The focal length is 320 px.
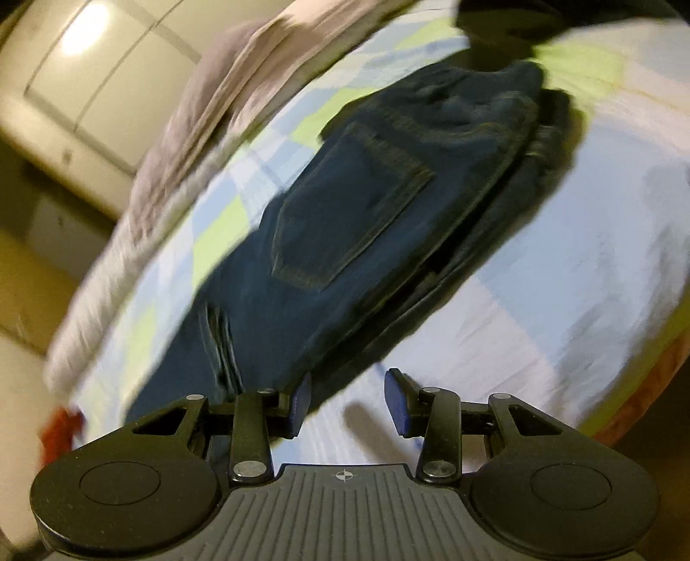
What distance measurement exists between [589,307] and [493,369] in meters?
0.061

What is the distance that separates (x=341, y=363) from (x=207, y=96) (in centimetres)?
82.4

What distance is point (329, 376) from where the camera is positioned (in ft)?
0.689

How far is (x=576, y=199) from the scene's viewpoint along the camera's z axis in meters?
0.155

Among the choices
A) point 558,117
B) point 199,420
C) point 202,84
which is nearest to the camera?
point 199,420

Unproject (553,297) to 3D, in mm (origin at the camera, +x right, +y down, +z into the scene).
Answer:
(108, 1, 146)

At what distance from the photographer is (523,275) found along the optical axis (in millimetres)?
162

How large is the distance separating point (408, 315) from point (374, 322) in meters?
0.022

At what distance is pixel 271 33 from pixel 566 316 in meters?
0.867

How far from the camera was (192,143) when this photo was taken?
2.317 feet

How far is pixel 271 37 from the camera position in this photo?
59.9cm

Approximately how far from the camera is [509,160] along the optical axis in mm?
170

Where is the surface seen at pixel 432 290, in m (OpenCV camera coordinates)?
(0.050, -0.004, 0.190)

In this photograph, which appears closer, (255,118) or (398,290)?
(398,290)

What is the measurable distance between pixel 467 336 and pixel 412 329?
37mm

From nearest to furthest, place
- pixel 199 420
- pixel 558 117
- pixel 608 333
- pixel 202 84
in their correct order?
pixel 199 420, pixel 608 333, pixel 558 117, pixel 202 84

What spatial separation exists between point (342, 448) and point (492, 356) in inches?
4.11

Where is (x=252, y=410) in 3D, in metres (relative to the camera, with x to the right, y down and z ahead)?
(-0.027, 0.032, 0.084)

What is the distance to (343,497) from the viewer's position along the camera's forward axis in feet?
0.167

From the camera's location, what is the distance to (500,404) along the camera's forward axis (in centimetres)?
8.3

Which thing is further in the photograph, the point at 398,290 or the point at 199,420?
the point at 398,290

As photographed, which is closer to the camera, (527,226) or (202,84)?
(527,226)

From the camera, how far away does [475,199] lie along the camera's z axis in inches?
6.91
